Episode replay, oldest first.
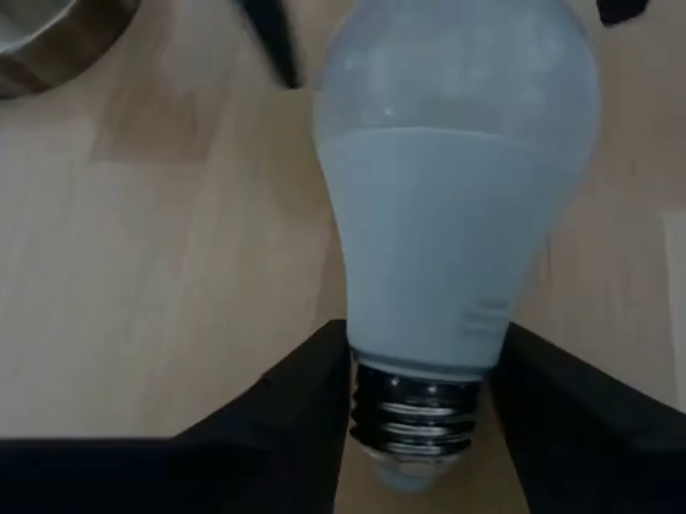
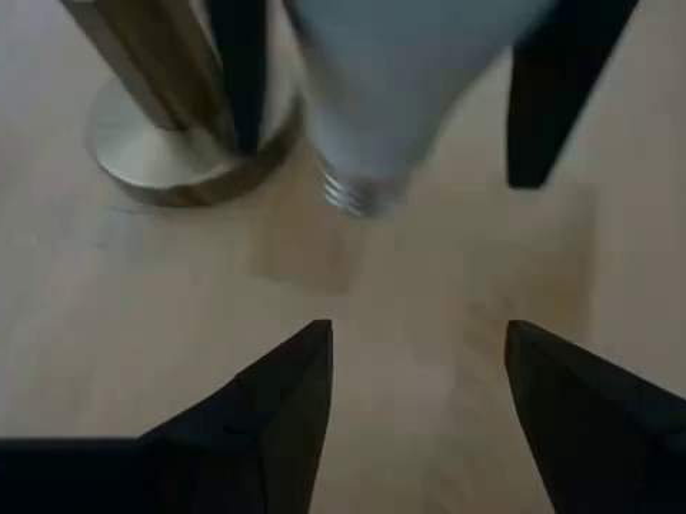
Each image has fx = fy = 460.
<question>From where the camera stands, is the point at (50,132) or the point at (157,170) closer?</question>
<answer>point at (157,170)</answer>
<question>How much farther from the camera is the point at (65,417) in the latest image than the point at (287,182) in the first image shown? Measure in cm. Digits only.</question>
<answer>3.1</answer>
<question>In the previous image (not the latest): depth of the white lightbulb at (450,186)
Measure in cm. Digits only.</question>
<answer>7.8</answer>
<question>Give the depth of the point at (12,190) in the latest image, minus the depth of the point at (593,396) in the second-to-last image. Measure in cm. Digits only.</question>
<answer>18.2</answer>
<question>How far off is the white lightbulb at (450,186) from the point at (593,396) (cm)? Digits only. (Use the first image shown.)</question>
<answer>4.0</answer>
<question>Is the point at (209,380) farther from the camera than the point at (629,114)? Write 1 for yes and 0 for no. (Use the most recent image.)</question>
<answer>0</answer>
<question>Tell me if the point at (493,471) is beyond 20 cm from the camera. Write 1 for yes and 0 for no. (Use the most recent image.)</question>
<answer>0</answer>
